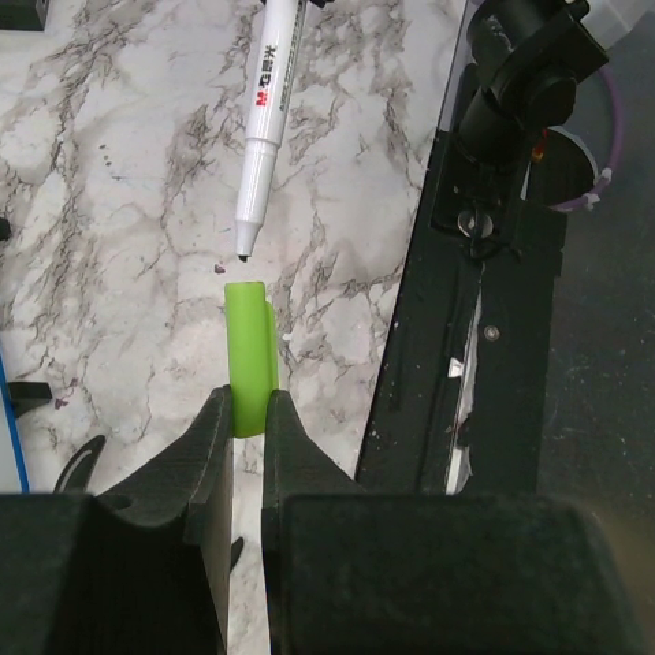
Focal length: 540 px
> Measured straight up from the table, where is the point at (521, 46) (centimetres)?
12.9 centimeters
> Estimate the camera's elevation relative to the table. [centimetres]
37.2 centimeters
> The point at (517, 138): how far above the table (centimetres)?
5.1 centimeters
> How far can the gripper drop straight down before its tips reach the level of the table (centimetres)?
22.6 centimeters
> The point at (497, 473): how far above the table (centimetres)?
0.0 centimeters
